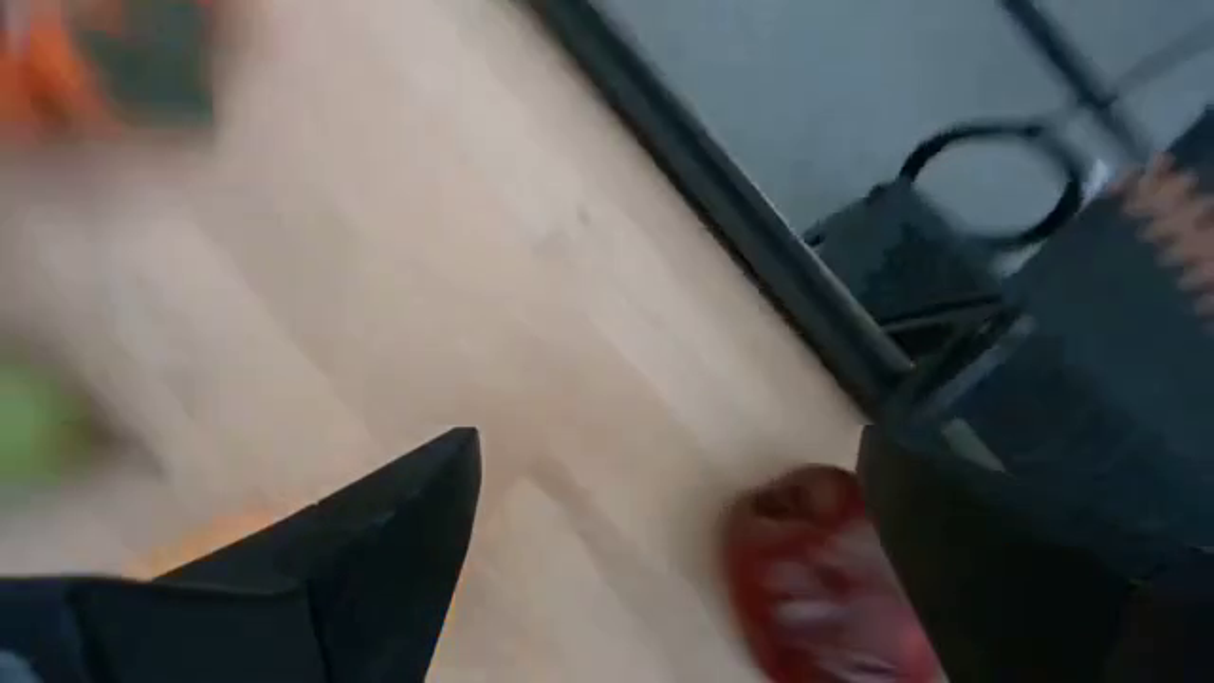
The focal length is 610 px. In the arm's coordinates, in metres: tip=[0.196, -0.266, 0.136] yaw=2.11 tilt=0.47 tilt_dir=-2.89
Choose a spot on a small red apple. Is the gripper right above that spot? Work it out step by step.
Small red apple: at (820, 579)
Spot straight below the gripper: (584, 423)
Offset right in the picture ≈ 0.081 m
Offset up in the picture ≈ -0.055 m
Picture right, in the arm's axes = (cos(yaw), sin(yaw)) = (cos(2.11), sin(2.11)) = (-0.513, 0.858)
Picture up, in the arm's axes = (-sin(yaw), cos(yaw)) = (-0.858, -0.513)
Move = offset right × picture right + offset up × picture up = 0.081 × (-0.513, 0.858) + (-0.055) × (-0.858, -0.513) = (0.006, 0.098) m
New position = tip + move = (0.196, -0.266) + (0.006, 0.098) = (0.202, -0.168) m
Distance to move = √(0.006² + 0.098²) = 0.098 m
Lined up (within 0.02 m)? 0.098 ≥ 0.02, so no
